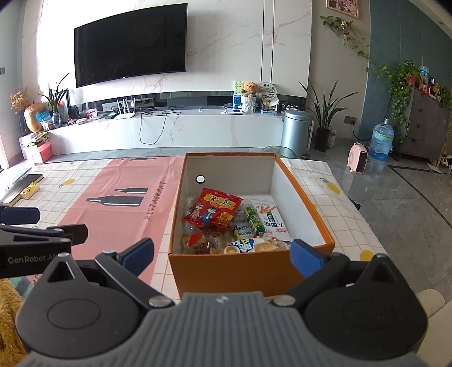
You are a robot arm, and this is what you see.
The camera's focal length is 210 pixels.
**teleop here, will the snacks fit between the pads at 200 millimetres open?**
yes

**Which is nearer in depth, the orange box or the snacks?**
orange box

